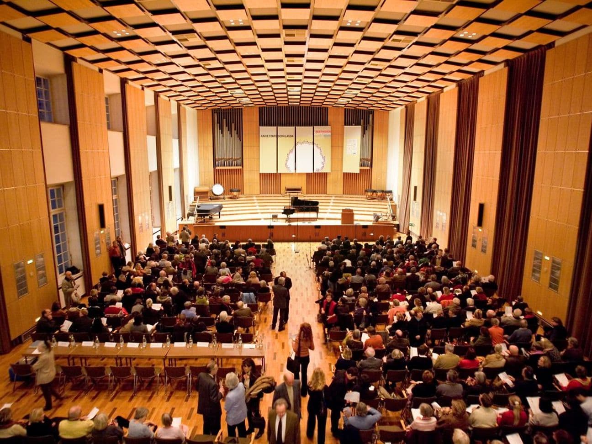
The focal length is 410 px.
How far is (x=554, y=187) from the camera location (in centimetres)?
1034

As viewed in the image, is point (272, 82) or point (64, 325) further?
point (272, 82)

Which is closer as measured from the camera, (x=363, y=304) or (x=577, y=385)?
(x=577, y=385)

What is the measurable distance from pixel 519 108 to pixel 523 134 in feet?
2.44

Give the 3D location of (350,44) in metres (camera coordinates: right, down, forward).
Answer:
(1.66, -5.44, 12.61)

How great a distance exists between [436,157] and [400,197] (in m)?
5.71

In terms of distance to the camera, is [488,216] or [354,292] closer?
[354,292]

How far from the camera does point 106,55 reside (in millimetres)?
12211

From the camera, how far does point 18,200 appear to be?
31.9ft

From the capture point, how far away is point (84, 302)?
12.3m

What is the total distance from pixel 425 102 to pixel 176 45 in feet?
41.9

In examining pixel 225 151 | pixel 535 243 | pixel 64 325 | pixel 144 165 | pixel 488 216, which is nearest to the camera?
pixel 64 325

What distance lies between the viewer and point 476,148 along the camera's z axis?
14.6 m

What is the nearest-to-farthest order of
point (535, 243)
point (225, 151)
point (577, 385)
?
point (577, 385), point (535, 243), point (225, 151)

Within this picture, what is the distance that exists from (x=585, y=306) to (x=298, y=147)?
2116 centimetres

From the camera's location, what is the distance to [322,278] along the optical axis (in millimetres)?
12664

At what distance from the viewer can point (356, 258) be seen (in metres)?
14.0

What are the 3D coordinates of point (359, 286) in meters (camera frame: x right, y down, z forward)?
(1.83, 1.85, 11.78)

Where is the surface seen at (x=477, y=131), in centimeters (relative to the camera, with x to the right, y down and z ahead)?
(639, -320, 1451)

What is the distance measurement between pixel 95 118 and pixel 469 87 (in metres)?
13.1

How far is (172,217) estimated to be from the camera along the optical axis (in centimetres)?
2172

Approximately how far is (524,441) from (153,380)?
6.55 metres

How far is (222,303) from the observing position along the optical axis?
10.0m
